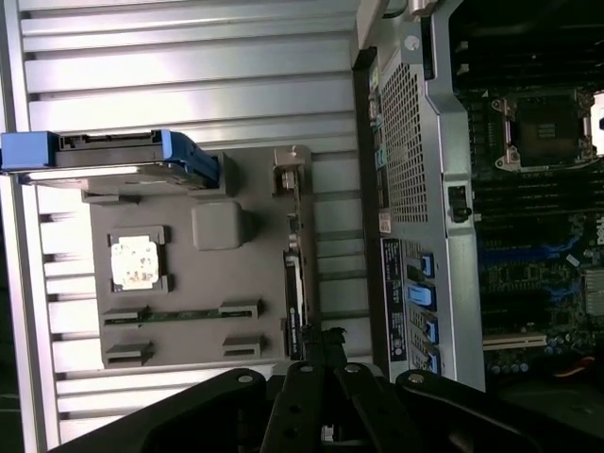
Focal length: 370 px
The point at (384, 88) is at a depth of 30.1 centimeters.
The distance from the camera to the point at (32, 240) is 36.5 centimeters.
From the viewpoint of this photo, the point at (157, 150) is 21.3 centimeters away.
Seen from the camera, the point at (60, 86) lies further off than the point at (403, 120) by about 10.2 centimeters.
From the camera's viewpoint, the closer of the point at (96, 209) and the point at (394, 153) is the point at (394, 153).
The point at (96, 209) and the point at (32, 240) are 7.4 centimeters apart.
